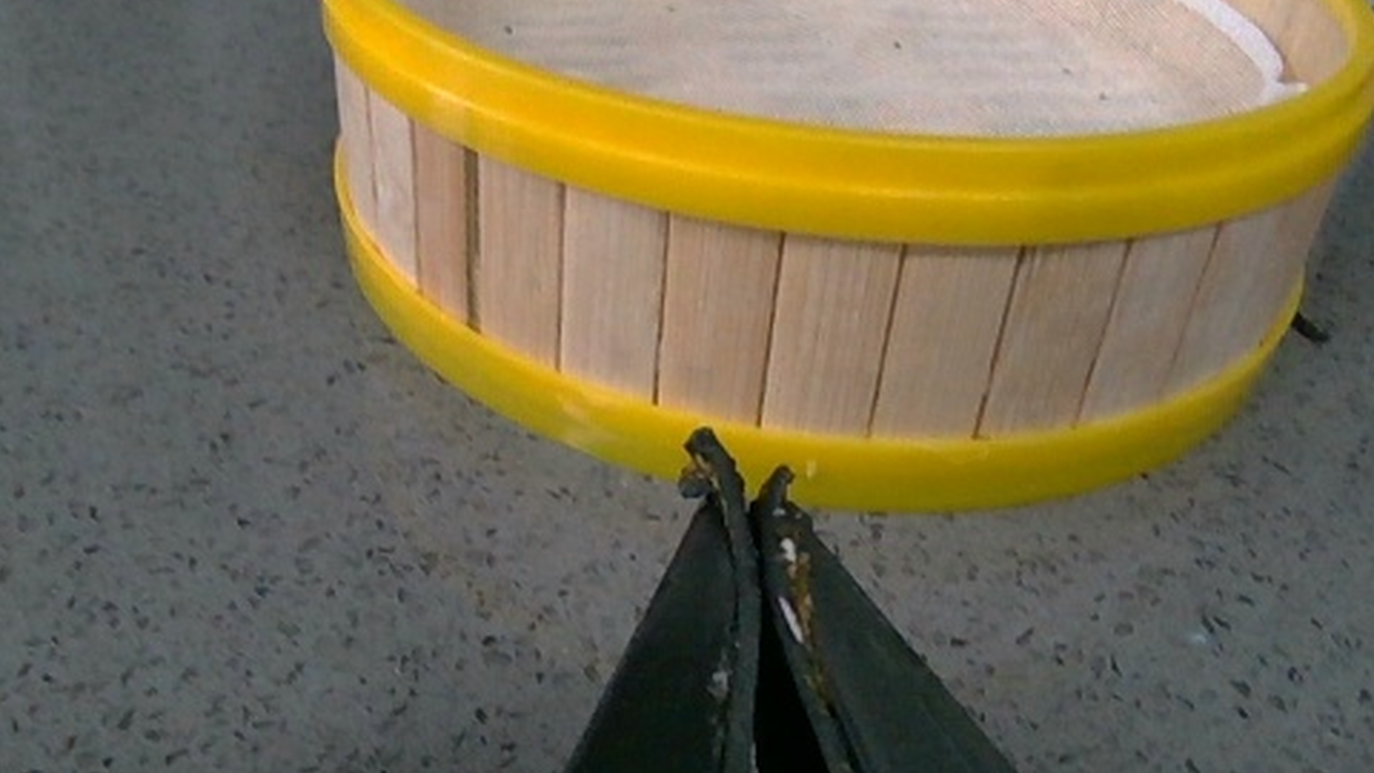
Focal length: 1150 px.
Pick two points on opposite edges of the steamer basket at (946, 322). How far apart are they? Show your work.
Actual size: about 17.5 cm
Edge pixels: (342, 112), (1317, 224)
Size in pixels = sqrt((1317 - 342)^2 + (224 - 112)^2) = 981 px
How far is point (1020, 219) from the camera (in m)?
0.161
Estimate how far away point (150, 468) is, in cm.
19.1
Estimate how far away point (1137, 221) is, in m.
0.166
